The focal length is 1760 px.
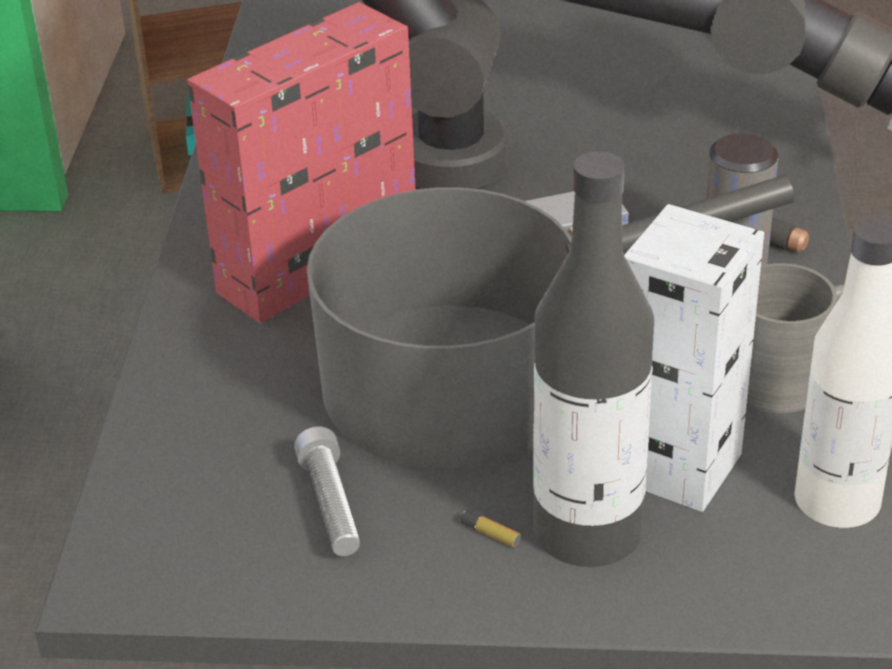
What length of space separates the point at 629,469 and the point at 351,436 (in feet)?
0.792

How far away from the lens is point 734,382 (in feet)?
3.984

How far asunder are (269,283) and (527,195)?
0.273 metres

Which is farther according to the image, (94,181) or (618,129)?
(94,181)

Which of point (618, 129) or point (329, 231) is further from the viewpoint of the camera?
point (618, 129)

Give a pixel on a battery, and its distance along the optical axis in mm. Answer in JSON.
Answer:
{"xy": [491, 528], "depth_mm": 1224}

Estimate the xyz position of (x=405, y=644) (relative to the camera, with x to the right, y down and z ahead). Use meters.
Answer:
(-0.027, 0.204, 1.159)

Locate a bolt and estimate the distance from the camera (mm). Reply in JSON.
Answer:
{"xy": [328, 487], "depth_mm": 1239}

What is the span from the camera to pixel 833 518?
4.018ft

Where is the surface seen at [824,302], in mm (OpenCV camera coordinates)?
(283, -24, 1320)

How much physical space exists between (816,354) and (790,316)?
0.632 ft

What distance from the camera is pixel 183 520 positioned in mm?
1252

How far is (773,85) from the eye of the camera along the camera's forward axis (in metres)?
1.700

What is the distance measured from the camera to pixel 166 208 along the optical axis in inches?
115.58

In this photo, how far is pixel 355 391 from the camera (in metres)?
1.271

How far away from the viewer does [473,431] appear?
1.265 meters

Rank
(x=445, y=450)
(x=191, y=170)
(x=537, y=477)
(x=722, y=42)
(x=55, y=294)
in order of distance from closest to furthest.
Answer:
(x=537, y=477) → (x=445, y=450) → (x=722, y=42) → (x=191, y=170) → (x=55, y=294)

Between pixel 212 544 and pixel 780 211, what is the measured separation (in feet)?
1.970

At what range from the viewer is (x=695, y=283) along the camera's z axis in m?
1.130
